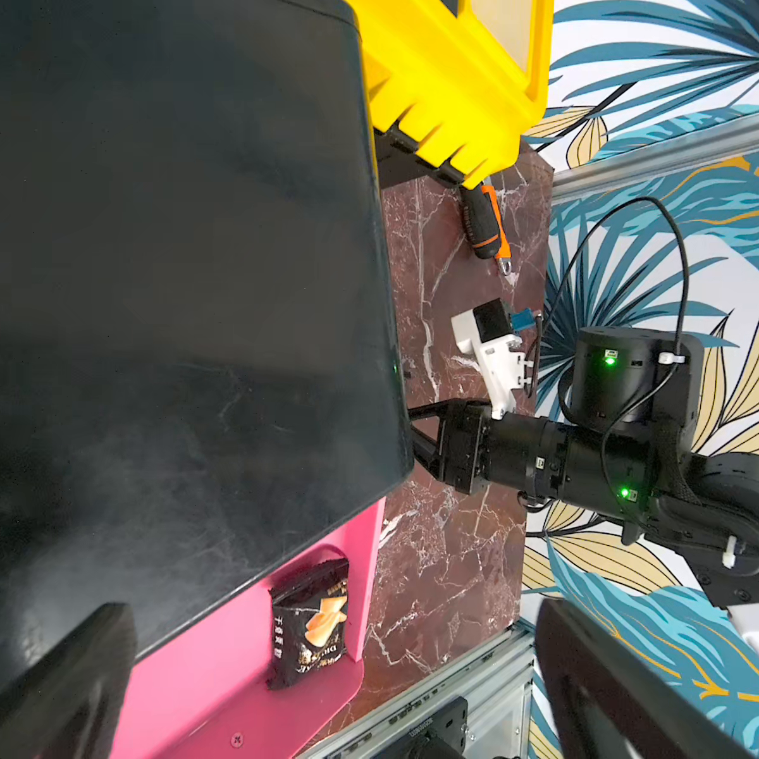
Prompt: How far is the yellow toolbox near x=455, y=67 displaced sideways from the gripper fingers? In millimeters, please. Leave out the unit. Count right as positive.
Response: 68

Prompt: What is the depth value of the yellow toolbox? In millimeters, please. Leave out the unit.
Response: 236

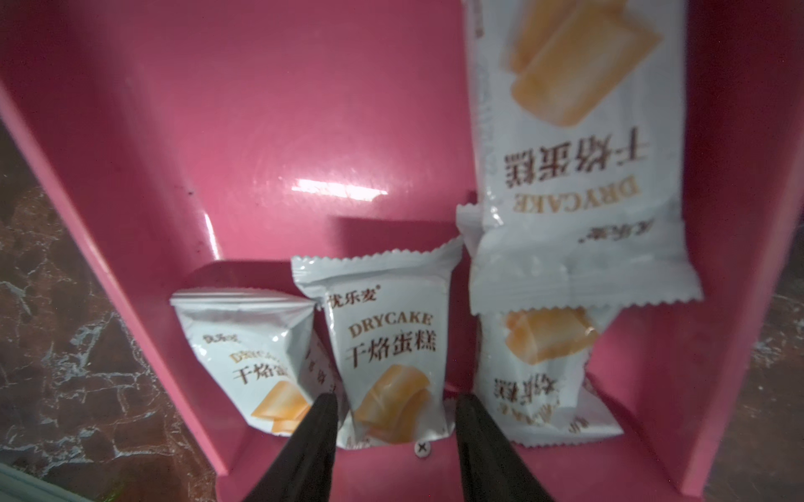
Prompt: How far is the white cookie packet near x=255, y=344 displaced sideways from the gripper fingers? In millimeters, please. Leave out the unit. Use signs: + is right.
Response: -50

Prompt: What is the depth value of the white cookie packet near x=255, y=344? In millimeters, please. Leave out the unit.
Response: 100

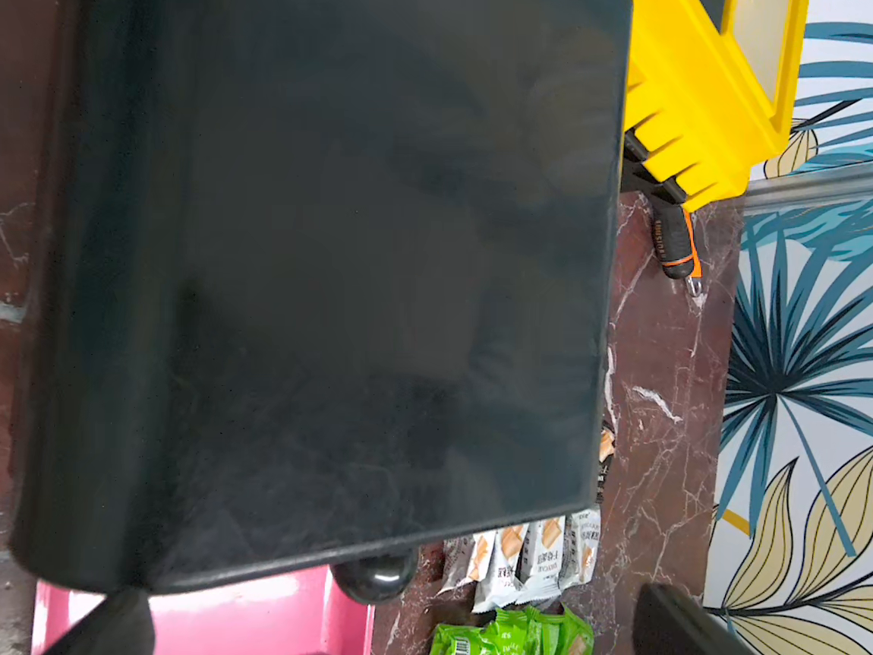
Prompt: How far is the white cookie packet near x=572, y=562 displaced sideways from the gripper fingers? In millimeters, please. Leave out the unit. Count right as positive.
Response: 169

Prompt: What is the depth value of the white cookie packet near x=572, y=562? In millimeters, please. Leave out the unit.
Response: 475

